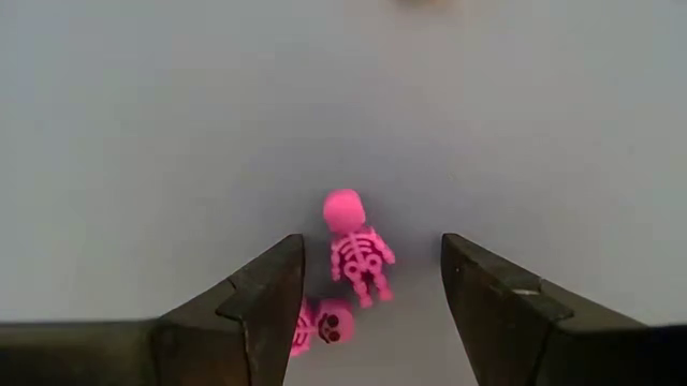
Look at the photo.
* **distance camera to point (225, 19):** 0.10 meters.
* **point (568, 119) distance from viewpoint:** 0.10 meters.
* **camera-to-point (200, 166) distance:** 0.10 meters.
